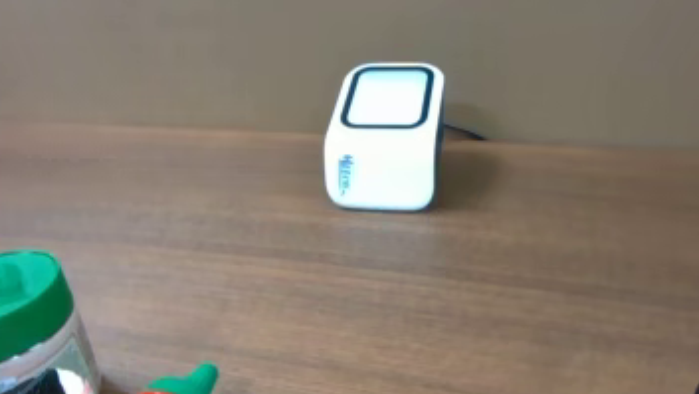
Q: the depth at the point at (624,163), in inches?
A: 22.1 inches
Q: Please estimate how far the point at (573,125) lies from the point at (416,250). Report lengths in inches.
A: 9.3 inches
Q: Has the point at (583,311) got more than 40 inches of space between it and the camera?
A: no
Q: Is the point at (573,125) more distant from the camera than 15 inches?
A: yes
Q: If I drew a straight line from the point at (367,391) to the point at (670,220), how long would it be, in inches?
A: 10.9 inches
